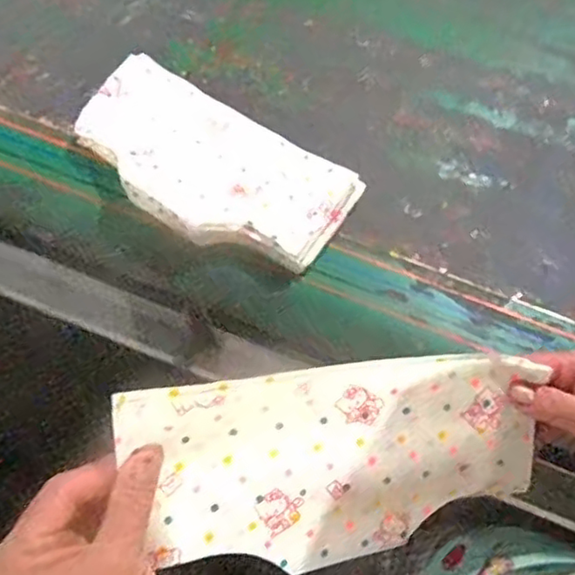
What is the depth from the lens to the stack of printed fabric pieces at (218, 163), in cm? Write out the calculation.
Opposite edges: (87, 102), (331, 238)
True size parallel to the image plane ≈ 28.9 cm
Size in pixels = √((331 - 87)² + (238 - 102)²) = 279 px
Focal length ≈ 640 px
Distance from the camera = focal length · true size / size in pixels = 640 · 28.9 / 279 = 66.3 cm
